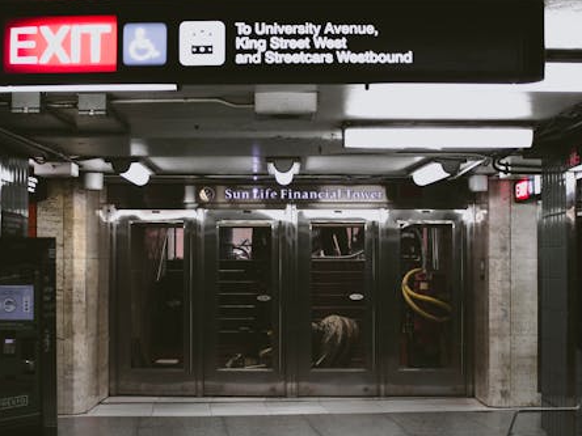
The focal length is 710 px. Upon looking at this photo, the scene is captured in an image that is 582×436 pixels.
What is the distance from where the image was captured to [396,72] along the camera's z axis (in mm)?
3006

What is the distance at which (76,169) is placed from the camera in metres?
7.79

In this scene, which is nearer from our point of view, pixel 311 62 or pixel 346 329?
pixel 311 62

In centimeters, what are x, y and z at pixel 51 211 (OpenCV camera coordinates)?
(-286, -7, 857)

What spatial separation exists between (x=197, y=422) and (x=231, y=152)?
10.2 feet

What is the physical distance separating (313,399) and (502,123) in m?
4.89

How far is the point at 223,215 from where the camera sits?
9.65 metres

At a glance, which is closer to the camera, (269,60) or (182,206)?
(269,60)

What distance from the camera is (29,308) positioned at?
571cm

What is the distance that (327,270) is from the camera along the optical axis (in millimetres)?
9715

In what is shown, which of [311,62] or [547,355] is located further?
[547,355]

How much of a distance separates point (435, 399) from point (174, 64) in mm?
7388

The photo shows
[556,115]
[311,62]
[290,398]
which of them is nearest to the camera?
[311,62]

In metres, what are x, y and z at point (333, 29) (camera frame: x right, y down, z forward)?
(0.18, -0.79, 3.03)

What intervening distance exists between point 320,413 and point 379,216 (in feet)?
9.09

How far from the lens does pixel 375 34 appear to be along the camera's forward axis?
3.03m

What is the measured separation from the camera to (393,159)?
7.93 m

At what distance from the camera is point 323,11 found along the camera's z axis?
3049 millimetres

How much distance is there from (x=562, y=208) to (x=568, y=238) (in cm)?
28

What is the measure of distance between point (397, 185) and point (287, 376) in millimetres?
2967

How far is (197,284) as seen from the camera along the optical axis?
9.60m

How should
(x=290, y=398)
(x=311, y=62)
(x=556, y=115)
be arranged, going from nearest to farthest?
(x=311, y=62) → (x=556, y=115) → (x=290, y=398)

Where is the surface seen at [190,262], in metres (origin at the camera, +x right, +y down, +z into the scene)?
(-1.35, 0.60, 9.63)
